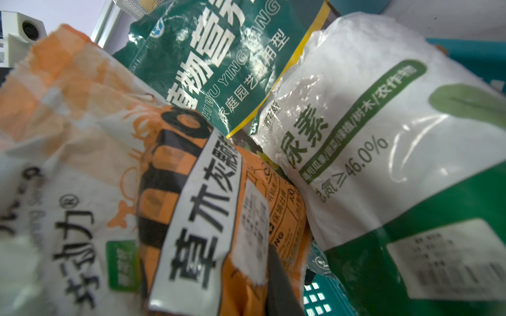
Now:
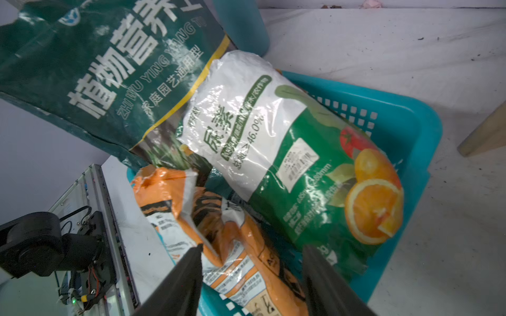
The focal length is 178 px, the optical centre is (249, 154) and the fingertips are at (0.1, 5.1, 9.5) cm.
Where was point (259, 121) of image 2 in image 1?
[376, 147]
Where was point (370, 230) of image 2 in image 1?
out of view
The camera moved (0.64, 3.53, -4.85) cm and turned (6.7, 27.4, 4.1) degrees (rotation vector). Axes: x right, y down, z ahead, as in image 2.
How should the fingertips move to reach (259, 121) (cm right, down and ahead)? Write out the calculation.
Match in image 1: (376, 147)
Lens distortion: small
With the camera's turn undone = (376, 147) rotated by (-6.7, -27.4, -4.1) degrees = (274, 163)
Shift in y = 163 − 121 = 42 px
Pixels from centre = 163 − 154 = 9 px
Depth = (focal length × move down − pixels from centre × move ahead) ÷ shift = (178 × 3.53 − 9 × (-4.85)) ÷ 42 = (628.34 − (-43.65)) ÷ 42 = 671.99 ÷ 42 = 16.0 cm
Right of the camera ≈ 0.9 cm
Down from the camera ≈ -2.8 cm
From the fingertips = (right, down, depth) − fingertips = (0.9, -2.8, 16.0) − (0.1, 5.1, 9.5) = (0.8, -7.9, 6.5) cm
Would the fingertips close on that exact spot? no
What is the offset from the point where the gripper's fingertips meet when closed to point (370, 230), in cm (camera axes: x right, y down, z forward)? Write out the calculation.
Match in image 1: out of view, so can't triangulate
Depth by eye ≈ 11.5 cm
Right of the camera ≈ 7.8 cm
Down from the camera ≈ 4.6 cm
From the fingertips = (right, down, depth) − fingertips = (7.8, 4.6, 11.5) − (0.1, 5.1, 9.5) = (7.7, -0.5, 2.0) cm
Would the fingertips close on that exact spot? no
